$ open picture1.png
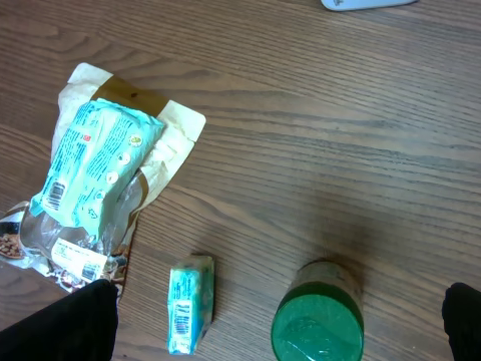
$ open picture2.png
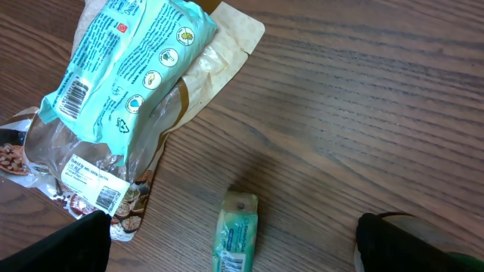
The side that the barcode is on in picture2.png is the left.
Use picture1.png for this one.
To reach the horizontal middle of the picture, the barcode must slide right.
